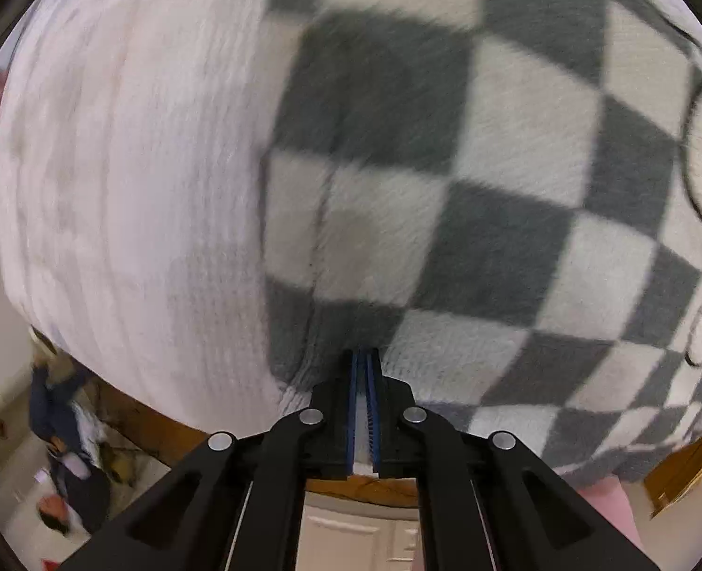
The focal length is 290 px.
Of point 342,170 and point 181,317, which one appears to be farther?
point 181,317

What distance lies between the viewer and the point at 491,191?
9.5cm

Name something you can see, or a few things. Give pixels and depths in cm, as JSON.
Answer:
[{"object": "checkered sweater", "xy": [476, 183], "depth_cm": 9.5}]

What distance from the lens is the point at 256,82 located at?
0.10 metres

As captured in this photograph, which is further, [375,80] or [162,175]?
[162,175]

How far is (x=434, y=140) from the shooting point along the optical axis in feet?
0.31

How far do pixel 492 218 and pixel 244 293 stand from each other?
0.383 feet

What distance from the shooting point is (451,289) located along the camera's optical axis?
0.359 ft

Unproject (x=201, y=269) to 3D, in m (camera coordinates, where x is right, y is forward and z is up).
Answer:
(-0.081, 0.143, 0.009)

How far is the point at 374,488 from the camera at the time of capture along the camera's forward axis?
1.01m

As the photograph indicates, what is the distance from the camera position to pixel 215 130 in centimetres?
11.1

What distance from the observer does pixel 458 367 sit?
0.12m

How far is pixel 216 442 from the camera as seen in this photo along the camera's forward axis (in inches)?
2.70

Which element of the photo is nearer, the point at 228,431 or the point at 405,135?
the point at 405,135

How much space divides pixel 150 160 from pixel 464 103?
0.16 m

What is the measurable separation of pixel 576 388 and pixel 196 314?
219 mm

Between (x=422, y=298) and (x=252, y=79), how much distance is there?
0.12 m

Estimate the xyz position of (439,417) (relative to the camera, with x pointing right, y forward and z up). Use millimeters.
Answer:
(27, 79, -40)
